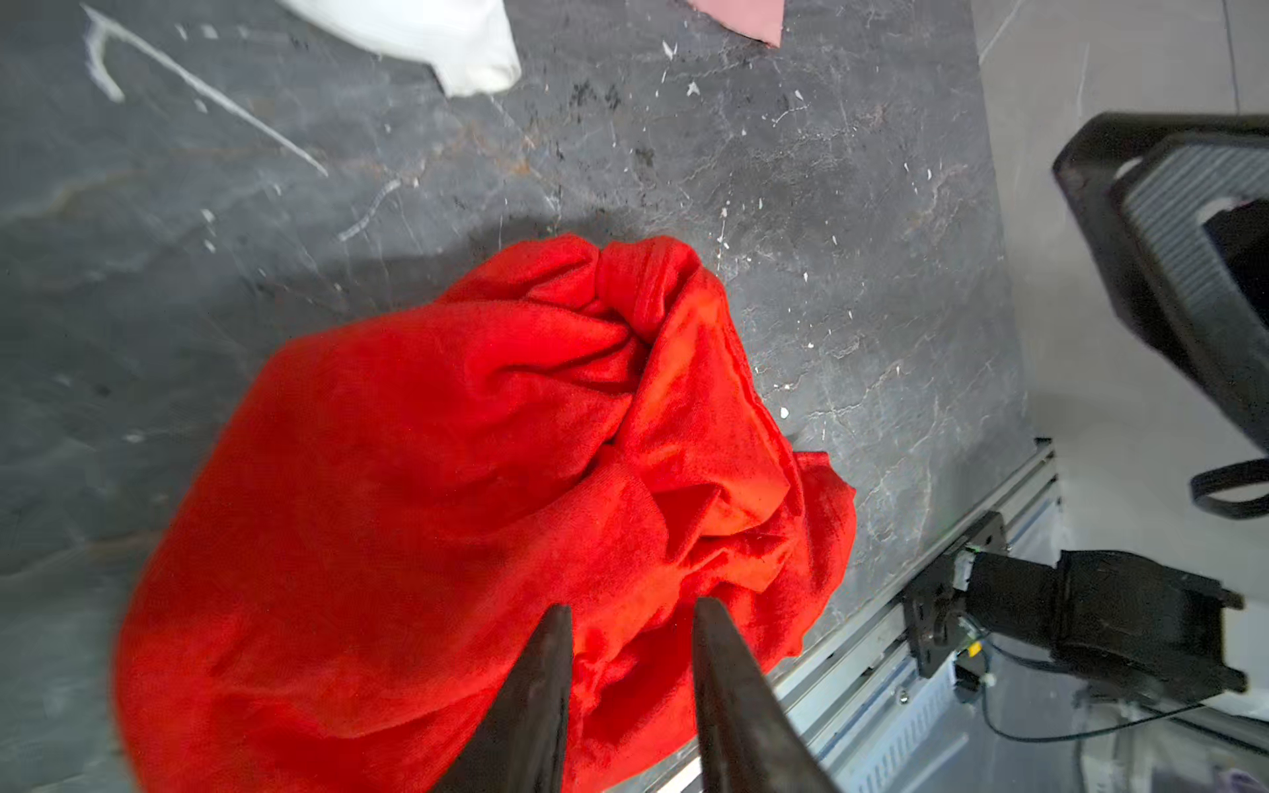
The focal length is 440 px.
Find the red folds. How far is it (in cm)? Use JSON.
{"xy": [480, 446], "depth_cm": 14.9}
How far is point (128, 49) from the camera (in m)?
0.143
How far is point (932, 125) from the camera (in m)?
0.463
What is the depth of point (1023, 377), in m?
0.561
